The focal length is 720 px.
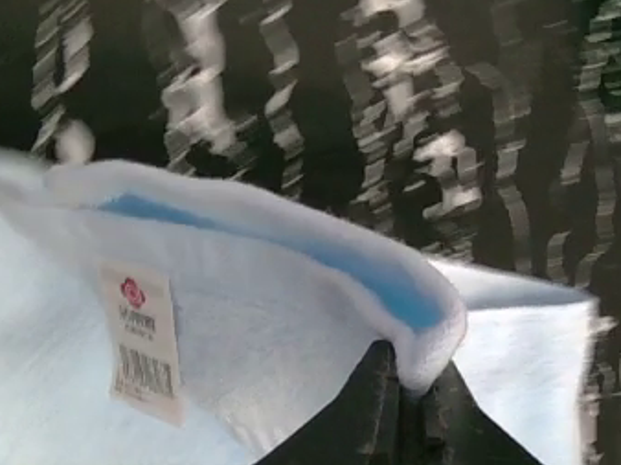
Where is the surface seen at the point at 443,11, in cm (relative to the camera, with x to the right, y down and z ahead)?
(7.3, -12.0, 39.1)

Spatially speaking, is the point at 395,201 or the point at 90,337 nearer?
the point at 90,337

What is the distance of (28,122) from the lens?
30.4 centimetres

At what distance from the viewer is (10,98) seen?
30.2cm

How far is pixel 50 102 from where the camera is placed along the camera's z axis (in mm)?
308

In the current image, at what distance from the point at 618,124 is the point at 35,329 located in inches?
13.84

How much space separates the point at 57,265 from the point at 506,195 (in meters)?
0.233

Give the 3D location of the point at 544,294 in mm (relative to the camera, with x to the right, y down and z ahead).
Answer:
(135, 36, 397)

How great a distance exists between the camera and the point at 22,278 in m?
0.292

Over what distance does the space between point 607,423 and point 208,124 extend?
0.291 meters

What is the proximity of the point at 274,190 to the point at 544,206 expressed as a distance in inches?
6.55

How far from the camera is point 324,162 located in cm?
35.3

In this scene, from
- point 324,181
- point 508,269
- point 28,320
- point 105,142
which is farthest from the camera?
point 508,269

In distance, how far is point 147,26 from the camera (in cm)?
32.6

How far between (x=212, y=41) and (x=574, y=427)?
0.287 metres

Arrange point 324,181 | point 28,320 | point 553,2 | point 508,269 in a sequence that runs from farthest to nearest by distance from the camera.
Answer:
point 553,2 → point 508,269 → point 324,181 → point 28,320

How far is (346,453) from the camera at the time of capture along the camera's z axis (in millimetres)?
87

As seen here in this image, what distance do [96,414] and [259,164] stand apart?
12.8 cm

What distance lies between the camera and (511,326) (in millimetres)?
383

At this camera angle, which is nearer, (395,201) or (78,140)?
(78,140)

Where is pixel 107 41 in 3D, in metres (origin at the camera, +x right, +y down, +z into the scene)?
(-0.083, -0.079, 0.319)

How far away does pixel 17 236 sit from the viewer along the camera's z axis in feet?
0.962

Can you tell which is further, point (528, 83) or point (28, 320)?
point (528, 83)
